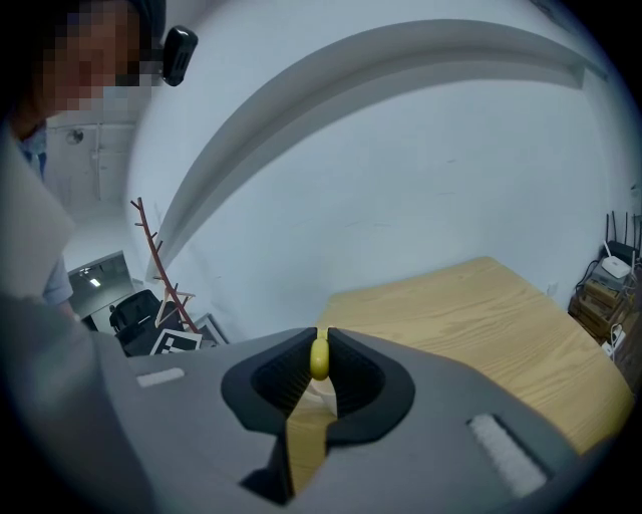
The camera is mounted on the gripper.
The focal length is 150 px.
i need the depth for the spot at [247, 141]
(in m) 0.514
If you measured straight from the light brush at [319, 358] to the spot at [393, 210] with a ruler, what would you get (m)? 0.478
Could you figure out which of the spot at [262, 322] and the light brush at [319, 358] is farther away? spot at [262, 322]
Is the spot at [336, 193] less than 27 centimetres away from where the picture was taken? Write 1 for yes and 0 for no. 0
